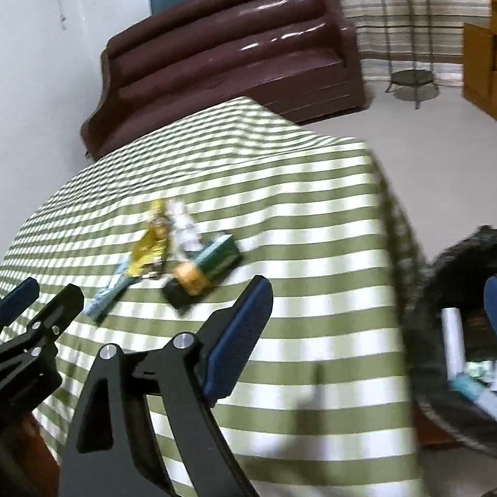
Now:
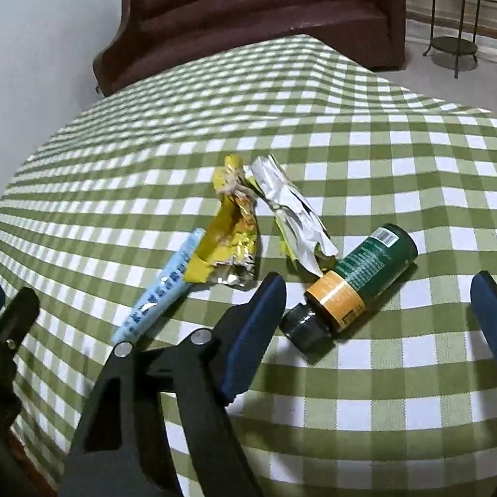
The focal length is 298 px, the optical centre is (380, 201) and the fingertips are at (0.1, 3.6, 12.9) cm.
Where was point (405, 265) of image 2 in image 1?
[235, 256]
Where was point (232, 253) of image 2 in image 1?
[151, 258]
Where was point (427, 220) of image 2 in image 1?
[262, 227]
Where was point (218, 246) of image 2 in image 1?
[144, 255]
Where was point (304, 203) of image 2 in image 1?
[190, 224]
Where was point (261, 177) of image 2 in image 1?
[172, 212]
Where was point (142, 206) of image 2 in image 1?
[111, 239]
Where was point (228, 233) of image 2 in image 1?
[150, 247]
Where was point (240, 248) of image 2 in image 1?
[154, 254]
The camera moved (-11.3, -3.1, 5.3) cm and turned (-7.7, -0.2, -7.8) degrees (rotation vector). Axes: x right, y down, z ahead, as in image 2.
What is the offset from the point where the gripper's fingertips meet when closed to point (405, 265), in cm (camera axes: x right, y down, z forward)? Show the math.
In image 1: (235, 256)
Lens distortion: too large to triangulate
Depth by eye ≈ 13.0 cm
Right of the camera = (x - centre x) · depth / focal length = (405 - 380) · 13.0 / 298 = 1.1 cm
Down from the camera = (y - centre y) · depth / focal length = (265 - 201) · 13.0 / 298 = 2.8 cm
From the fingertips = (right, down, depth) - fingertips = (1.1, 2.8, 13.0) - (0.1, 3.6, 12.9) = (1.0, -0.8, 0.1) cm
Between the fingers? yes
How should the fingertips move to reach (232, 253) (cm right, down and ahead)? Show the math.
In image 1: (151, 258)
Lens distortion: too large to triangulate
Depth by eye ≈ 13.6 cm
Right of the camera ≈ -7.5 cm
Down from the camera ≈ 2.7 cm
From the fingertips = (right, down, depth) - fingertips = (-7.5, 2.7, 13.6) - (0.1, 3.6, 12.9) = (-7.6, -0.9, 0.7) cm
Between the fingers? no
